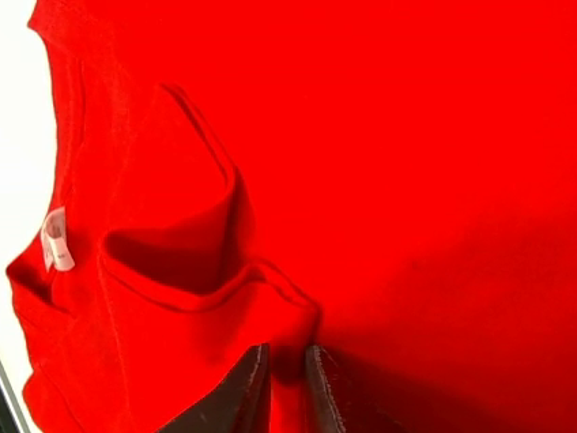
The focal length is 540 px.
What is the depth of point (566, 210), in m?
0.092
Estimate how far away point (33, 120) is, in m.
0.274
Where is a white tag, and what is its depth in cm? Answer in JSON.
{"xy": [53, 236], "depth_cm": 25.6}
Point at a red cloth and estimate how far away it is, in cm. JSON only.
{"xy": [464, 165], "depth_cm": 10.3}
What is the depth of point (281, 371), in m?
0.150
